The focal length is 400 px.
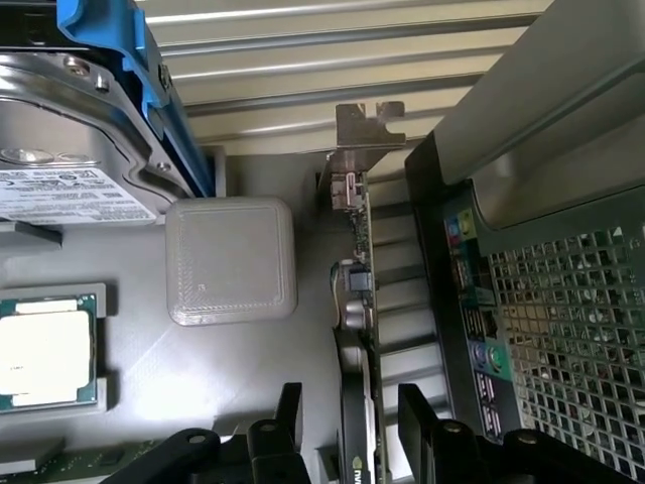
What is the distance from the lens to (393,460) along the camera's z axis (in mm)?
226

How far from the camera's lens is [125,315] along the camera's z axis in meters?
0.212

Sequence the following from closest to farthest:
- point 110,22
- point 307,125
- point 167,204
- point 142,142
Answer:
point 110,22, point 142,142, point 167,204, point 307,125

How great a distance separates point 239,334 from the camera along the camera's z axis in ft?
0.720

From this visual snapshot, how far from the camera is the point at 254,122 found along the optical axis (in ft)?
0.801

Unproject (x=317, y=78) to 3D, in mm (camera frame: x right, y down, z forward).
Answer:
(-2, -108, 253)

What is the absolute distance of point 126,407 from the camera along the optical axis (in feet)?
0.674

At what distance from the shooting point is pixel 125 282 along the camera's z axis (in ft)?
0.705

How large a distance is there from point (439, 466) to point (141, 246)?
0.190m

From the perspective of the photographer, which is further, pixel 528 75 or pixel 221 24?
pixel 221 24

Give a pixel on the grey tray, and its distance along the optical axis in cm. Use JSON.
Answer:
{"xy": [161, 398], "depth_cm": 20.9}

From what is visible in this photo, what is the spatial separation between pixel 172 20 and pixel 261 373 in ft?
0.727

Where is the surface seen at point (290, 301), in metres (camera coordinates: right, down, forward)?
(-0.007, 0.012, 0.087)

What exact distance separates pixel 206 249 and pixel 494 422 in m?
0.190

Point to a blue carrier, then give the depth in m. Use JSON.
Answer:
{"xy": [121, 50], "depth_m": 0.081}

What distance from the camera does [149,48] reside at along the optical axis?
3.61 inches

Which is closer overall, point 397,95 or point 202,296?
point 202,296

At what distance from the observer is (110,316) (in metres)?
0.211

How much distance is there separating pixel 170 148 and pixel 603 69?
0.413 feet
